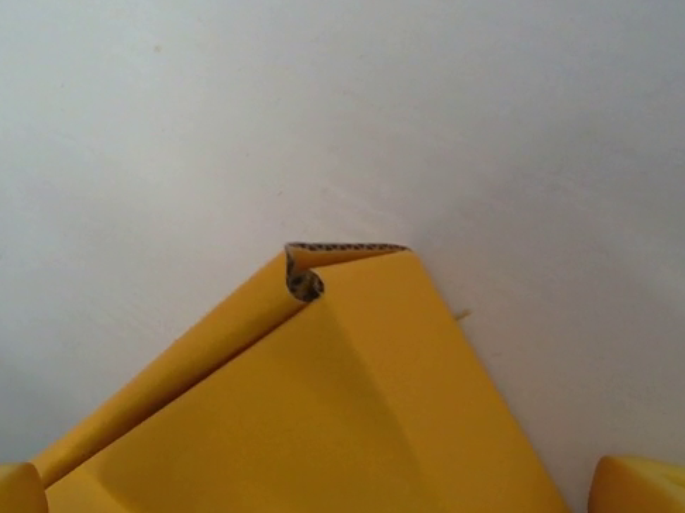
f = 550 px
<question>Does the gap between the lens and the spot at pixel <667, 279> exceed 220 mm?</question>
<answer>no</answer>
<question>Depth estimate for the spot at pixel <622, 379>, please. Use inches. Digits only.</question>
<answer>3.6</answer>
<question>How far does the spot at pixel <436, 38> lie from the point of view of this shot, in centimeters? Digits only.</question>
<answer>10.2</answer>
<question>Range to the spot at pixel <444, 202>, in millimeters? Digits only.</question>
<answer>103</answer>
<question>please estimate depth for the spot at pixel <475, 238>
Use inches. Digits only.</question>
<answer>4.0</answer>
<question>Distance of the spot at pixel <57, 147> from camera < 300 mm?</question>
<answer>yes</answer>
